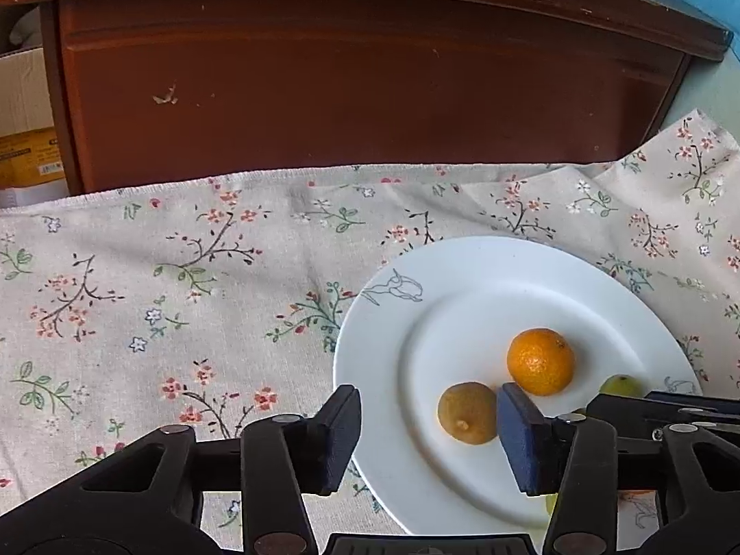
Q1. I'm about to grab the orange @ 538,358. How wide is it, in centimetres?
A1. 3.3 centimetres

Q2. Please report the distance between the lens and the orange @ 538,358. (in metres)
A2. 0.236 metres

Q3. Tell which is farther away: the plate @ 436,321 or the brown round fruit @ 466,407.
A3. the plate

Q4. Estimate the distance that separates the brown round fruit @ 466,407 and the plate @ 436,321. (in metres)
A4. 0.059 metres

